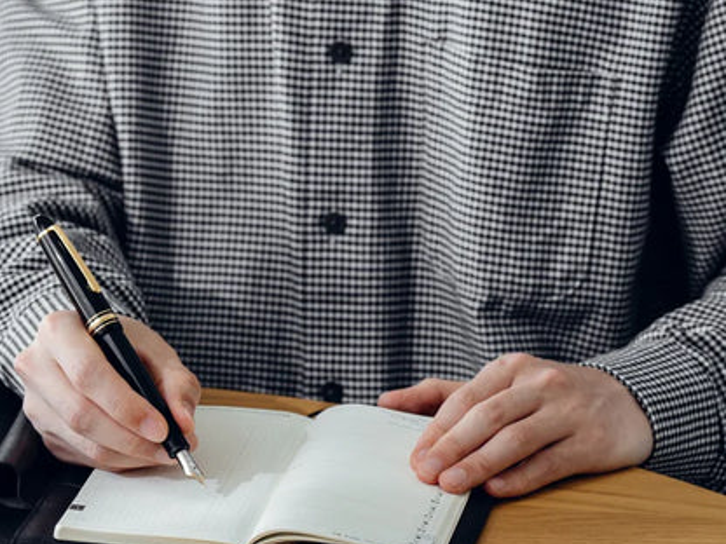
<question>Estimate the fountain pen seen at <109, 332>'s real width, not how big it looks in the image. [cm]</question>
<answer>around 1.6 centimetres</answer>
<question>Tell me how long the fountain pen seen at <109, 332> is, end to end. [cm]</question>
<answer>around 16.4 centimetres</answer>
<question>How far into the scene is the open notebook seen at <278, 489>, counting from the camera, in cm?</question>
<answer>around 104.6 centimetres</answer>
